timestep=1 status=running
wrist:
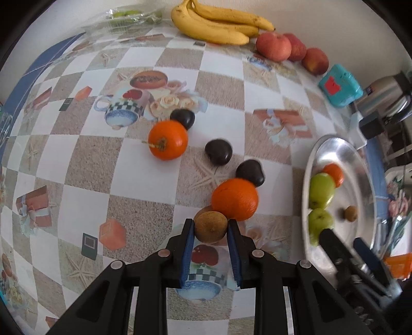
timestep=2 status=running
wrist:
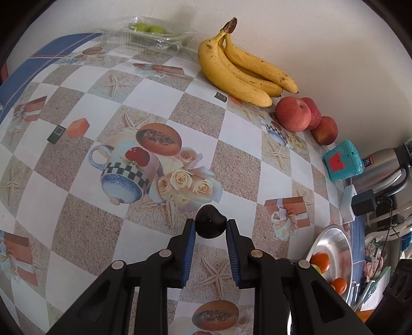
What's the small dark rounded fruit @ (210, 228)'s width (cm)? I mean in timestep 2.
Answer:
2.6 centimetres
